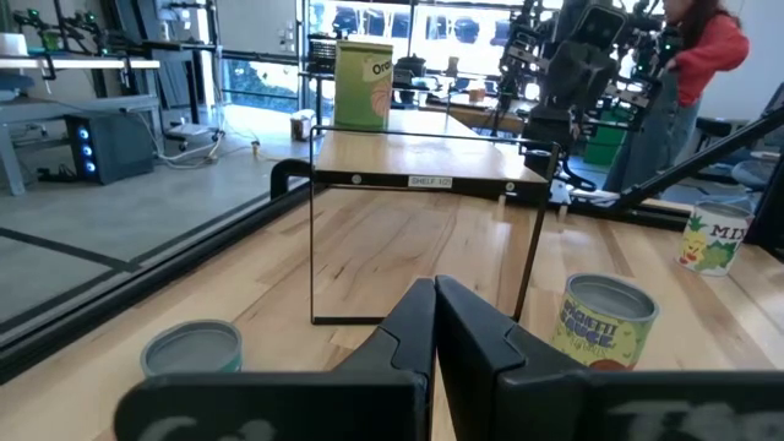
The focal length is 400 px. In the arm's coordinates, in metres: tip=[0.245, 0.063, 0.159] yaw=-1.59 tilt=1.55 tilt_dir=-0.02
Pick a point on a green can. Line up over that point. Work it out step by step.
Green can: pixel (363, 66)
Spot straight below the gripper: below the picture
Error right in the picture ~ -0.051 m
Error up in the picture ~ 0.362 m
Picture right, in the arm's axes = (cos(yaw), sin(yaw)) = (cos(-1.59), sin(-1.59)) = (-0.019, -1.000)
Picture up, in the arm's axes = (-sin(yaw), cos(yaw)) = (1.000, -0.019)
Move = error right * picture right + error up * picture up = -0.051 * (-0.019, -1.000) + 0.362 * (1.000, -0.019) = (0.363, 0.044) m
New position = tip + move = (0.245, 0.063) + (0.363, 0.044) = (0.608, 0.107) m
Length of the move = sqrt(0.363**2 + 0.044**2) = 0.366 m
Lined up before the move (within 0.02 m)? 0.366 >= 0.02, so no
